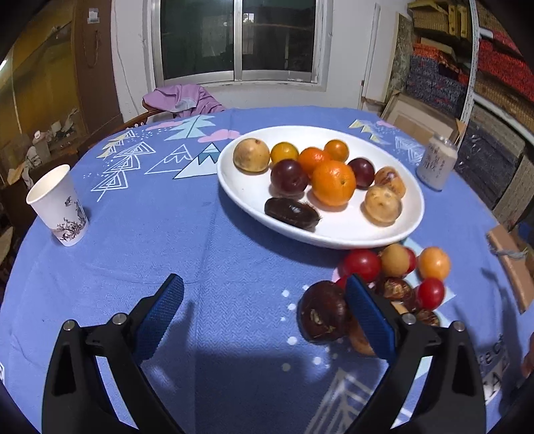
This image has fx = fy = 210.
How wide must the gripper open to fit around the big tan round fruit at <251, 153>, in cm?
4.5 centimeters
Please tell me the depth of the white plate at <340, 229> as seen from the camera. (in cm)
19.0 centimeters
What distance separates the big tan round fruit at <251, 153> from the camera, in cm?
23.1 centimeters
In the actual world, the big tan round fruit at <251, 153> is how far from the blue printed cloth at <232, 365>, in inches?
8.4 inches
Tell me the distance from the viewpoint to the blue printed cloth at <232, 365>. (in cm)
11.2 centimeters
